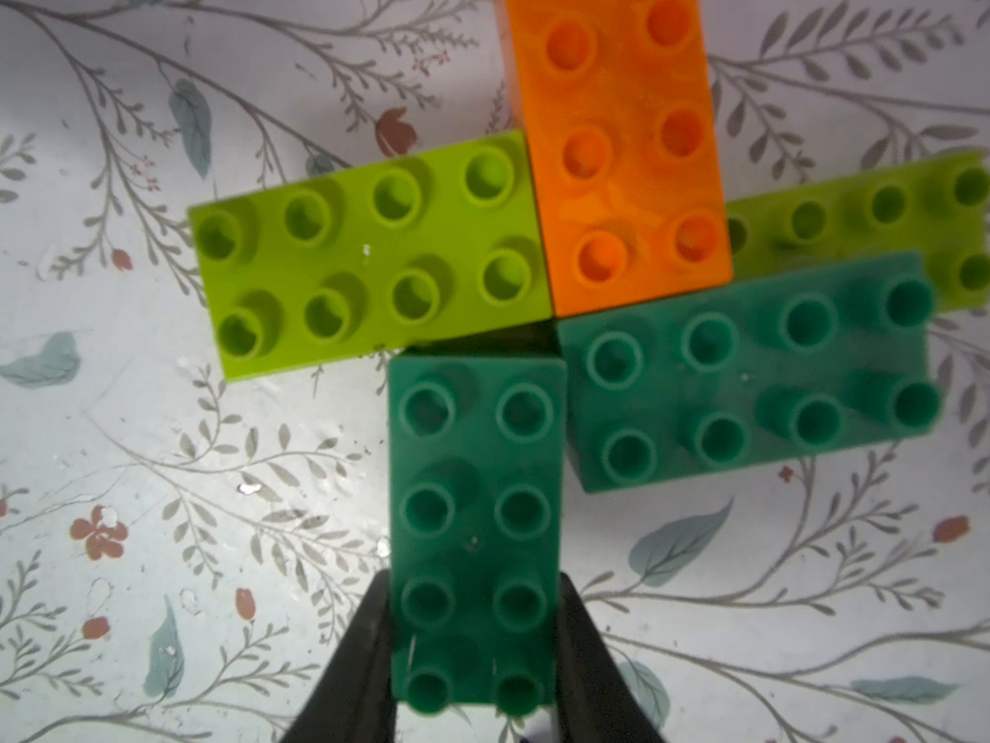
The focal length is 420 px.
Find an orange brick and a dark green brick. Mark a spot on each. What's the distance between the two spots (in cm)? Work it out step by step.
Orange brick: pixel (624, 154), depth ≈ 7.4 cm
Dark green brick: pixel (474, 486), depth ≈ 7.6 cm
Offset in the image plane ≈ 6.1 cm
Depth offset = 7.6 - 7.4 = 0.2 cm
Total distance = √(offset in the image plane² + depth offset²) = √(6.1² + 0.2²) = 6.1 cm
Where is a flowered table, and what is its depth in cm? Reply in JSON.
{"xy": [40, 447], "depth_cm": 12.5}
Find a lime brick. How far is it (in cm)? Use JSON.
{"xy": [371, 252], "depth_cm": 7.9}
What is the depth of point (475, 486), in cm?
7.6
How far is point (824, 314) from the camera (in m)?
0.074
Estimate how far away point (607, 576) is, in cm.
12.2
